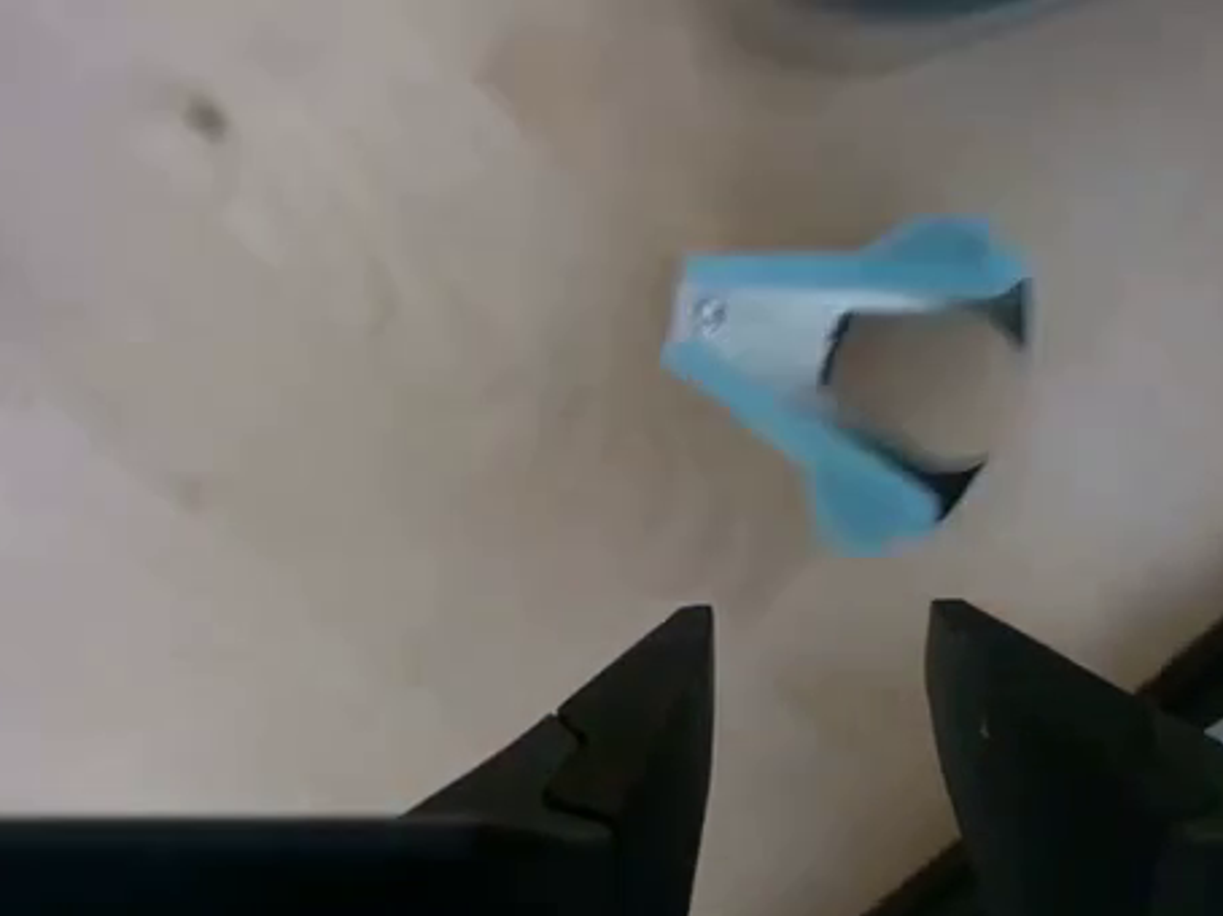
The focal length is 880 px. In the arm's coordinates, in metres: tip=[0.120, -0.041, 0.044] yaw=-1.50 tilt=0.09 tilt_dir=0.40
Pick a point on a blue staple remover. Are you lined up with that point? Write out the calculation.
Blue staple remover: at (777, 324)
Where the gripper would land: (801, 511)
Gap right in the picture ≈ -0.005 m
Gap up in the picture ≈ 0.034 m
Picture right, in the arm's axes = (cos(yaw), sin(yaw)) = (cos(-1.50), sin(-1.50)) = (0.071, -0.997)
Picture up, in the arm's axes = (-sin(yaw), cos(yaw)) = (0.997, 0.071)
Move = gap right × picture right + gap up × picture up = -0.005 × (0.071, -0.997) + 0.034 × (0.997, 0.071) = (0.034, 0.007) m
Goal = tip + move = (0.120, -0.041) + (0.034, 0.007) = (0.154, -0.034) m
Length of the move = √(0.034² + 0.007²) = 0.035 m
Lined up (within 0.02 m)? 0.035 ≥ 0.02, so no
